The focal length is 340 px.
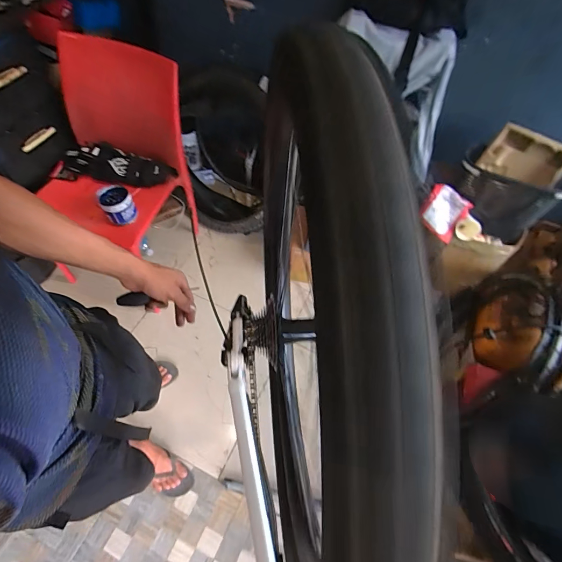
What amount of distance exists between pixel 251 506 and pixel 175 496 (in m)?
0.940

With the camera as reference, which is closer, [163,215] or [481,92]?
[481,92]

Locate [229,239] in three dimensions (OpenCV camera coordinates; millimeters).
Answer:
(-258, -202, 1677)

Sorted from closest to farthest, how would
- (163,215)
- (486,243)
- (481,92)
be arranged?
(486,243) < (481,92) < (163,215)

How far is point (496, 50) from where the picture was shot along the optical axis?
1.220m

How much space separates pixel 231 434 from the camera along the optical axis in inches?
49.17

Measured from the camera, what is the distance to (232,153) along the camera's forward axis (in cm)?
173.3

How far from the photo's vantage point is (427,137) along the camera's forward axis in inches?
49.85

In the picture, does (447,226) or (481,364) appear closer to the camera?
(447,226)

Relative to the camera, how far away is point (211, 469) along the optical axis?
117.1cm

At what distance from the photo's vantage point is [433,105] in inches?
46.28

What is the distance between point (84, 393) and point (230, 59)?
145.0 cm

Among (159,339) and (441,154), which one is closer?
(159,339)

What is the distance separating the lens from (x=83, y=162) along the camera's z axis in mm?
1251

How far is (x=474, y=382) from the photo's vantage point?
1.352 m

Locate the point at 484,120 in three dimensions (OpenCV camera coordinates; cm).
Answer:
(79.6, -63.1, 143.6)

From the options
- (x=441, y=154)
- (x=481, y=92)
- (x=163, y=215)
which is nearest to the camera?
(x=481, y=92)

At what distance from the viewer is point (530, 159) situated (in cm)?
120.2

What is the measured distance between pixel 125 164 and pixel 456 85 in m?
1.262

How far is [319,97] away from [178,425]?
1290 millimetres

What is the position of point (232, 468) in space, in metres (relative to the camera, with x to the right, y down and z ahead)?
(-0.179, 0.671, 1.184)

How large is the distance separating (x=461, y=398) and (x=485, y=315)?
1.095 ft

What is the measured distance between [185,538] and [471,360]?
1.230 m
